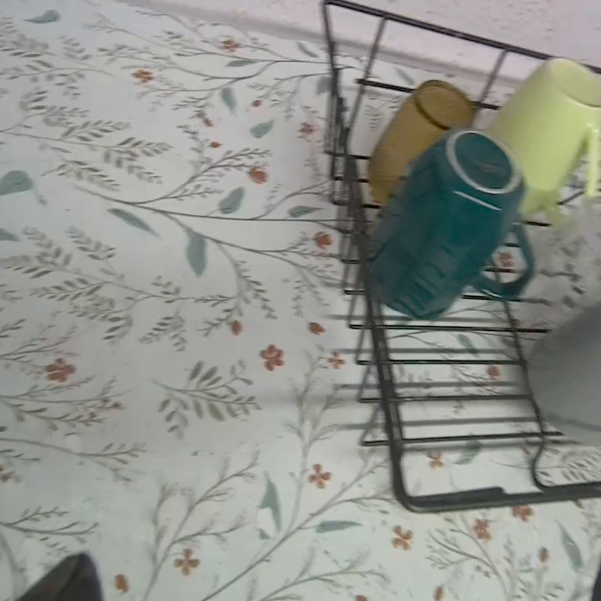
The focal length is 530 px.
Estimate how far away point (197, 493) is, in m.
0.301
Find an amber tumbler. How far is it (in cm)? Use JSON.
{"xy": [435, 109], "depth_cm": 37.5}
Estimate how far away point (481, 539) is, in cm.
33.8
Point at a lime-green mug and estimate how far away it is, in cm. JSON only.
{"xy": [547, 126], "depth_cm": 40.7}
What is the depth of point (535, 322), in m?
0.437
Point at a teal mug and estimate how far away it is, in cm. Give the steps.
Position in the image: (451, 215)
Opposite edges: (435, 142), (455, 299)
Span in the image = √((455 − 435)² + (299 − 142)²) = 158 px
True span ≈ 9.7 cm
Depth = focal length × true span / span in the image = 530 × 9.7 / 158 = 32.5 cm
